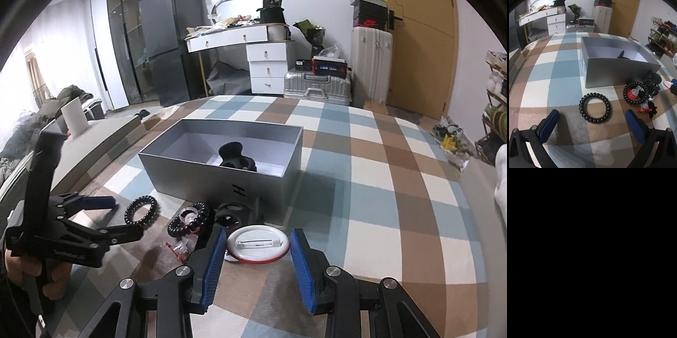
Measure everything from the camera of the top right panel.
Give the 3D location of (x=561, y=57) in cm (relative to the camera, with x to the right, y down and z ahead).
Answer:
(-8.8, -7.6, 20.1)

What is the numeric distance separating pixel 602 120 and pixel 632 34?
2.474 m

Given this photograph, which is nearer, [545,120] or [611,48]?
[545,120]

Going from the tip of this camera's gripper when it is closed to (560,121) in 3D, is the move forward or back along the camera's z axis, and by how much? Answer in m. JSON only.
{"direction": "back", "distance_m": 0.027}

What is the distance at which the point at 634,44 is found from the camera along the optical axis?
187 mm

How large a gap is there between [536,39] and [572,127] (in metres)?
1.749

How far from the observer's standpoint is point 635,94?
0.131m

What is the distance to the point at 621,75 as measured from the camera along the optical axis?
136 mm

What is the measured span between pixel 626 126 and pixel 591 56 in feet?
0.575

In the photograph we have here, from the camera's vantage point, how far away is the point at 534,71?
0.520 ft

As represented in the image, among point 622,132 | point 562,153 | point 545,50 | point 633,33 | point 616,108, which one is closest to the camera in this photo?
point 562,153

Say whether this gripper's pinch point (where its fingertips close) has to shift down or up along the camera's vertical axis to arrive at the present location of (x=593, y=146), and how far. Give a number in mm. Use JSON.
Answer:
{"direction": "down", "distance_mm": 44}

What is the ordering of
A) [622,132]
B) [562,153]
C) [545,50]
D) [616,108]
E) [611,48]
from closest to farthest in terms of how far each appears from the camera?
[562,153], [622,132], [616,108], [611,48], [545,50]

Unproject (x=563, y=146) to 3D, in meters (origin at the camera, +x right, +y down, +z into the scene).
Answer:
(-0.040, 0.084, 0.079)

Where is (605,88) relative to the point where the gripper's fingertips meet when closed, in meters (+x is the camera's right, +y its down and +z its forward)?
(0.025, -0.033, 0.022)

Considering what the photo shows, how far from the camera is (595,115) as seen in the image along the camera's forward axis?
116 mm

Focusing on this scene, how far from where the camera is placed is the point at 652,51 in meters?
1.087

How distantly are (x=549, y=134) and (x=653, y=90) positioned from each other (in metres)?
0.190

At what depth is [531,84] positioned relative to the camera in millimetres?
134

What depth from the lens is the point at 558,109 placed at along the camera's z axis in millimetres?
113

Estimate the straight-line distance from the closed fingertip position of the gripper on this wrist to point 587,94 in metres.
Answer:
0.025

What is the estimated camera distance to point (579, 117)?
4.35 inches

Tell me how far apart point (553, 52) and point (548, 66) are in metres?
0.075

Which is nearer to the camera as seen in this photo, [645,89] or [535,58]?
[645,89]

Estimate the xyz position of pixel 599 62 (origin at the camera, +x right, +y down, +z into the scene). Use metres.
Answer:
(0.008, -0.029, 0.104)

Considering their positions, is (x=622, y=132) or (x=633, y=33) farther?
(x=633, y=33)

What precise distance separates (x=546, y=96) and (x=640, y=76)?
7.65 inches
